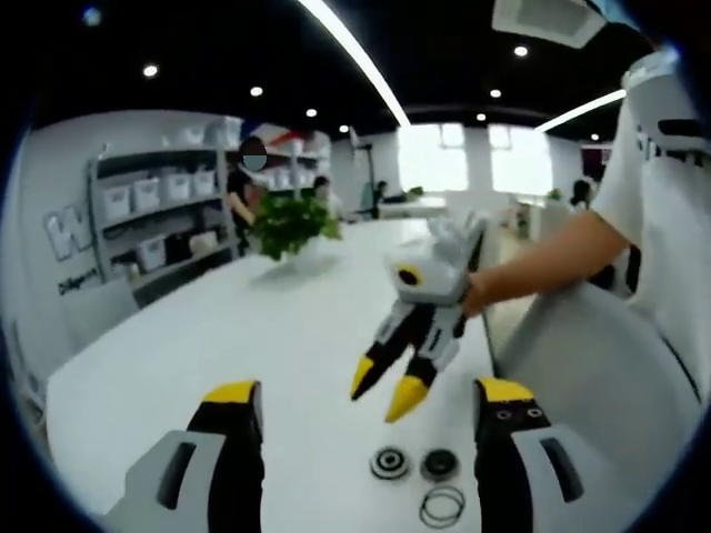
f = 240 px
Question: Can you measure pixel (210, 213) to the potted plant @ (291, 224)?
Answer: I get 2287 mm.

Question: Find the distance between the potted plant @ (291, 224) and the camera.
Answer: The depth is 779 mm.

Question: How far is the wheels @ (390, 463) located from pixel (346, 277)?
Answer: 636 mm or so.

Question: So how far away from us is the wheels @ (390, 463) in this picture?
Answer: It's 193 mm away.

